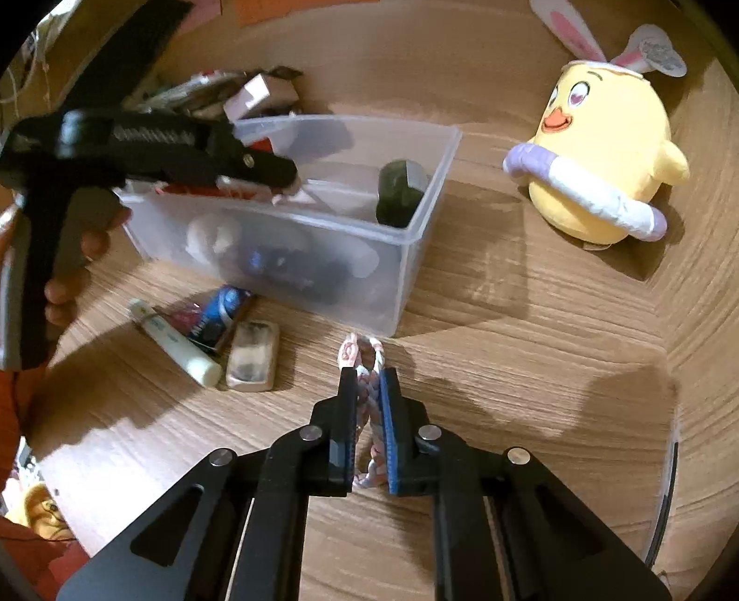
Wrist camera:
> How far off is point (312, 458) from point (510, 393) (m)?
0.111
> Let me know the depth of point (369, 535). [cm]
9.2
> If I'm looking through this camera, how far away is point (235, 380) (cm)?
12.7
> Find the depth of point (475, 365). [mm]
145
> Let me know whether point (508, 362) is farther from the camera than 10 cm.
yes
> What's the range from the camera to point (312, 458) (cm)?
6.8
